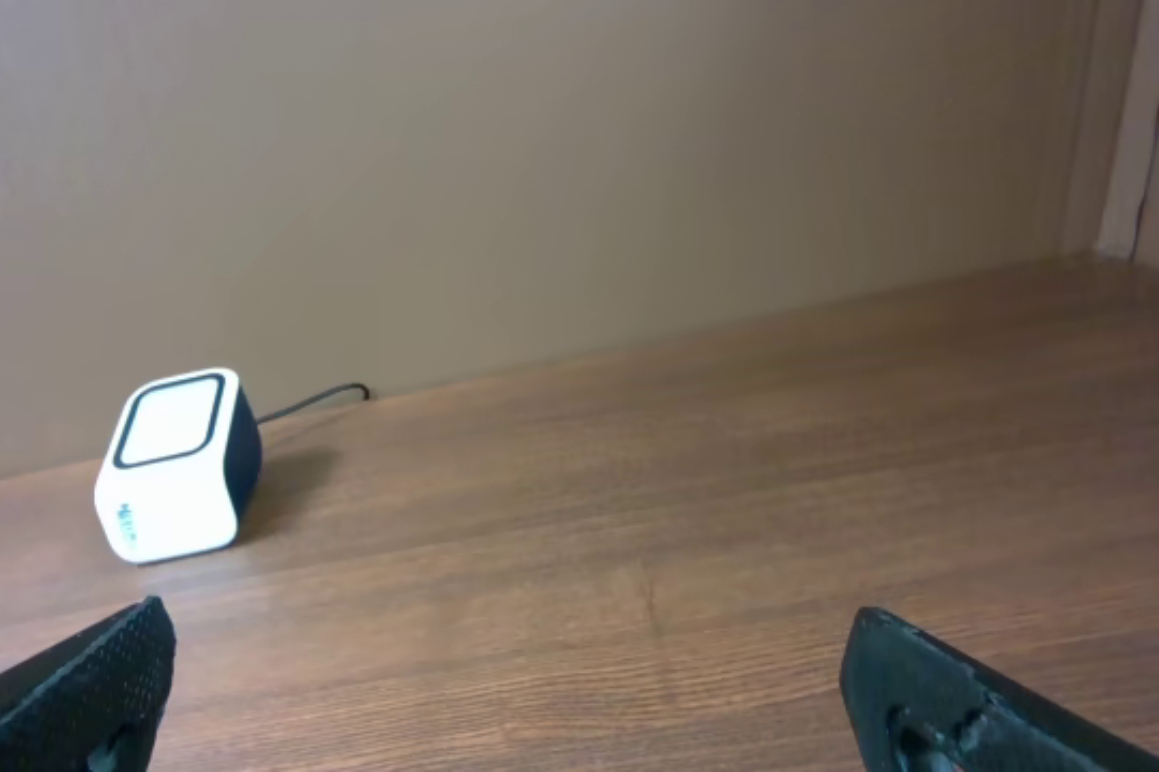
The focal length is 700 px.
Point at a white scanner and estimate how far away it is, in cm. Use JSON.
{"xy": [172, 464], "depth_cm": 45.6}
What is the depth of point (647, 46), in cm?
52.0
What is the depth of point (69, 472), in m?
0.627
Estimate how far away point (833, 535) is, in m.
0.361
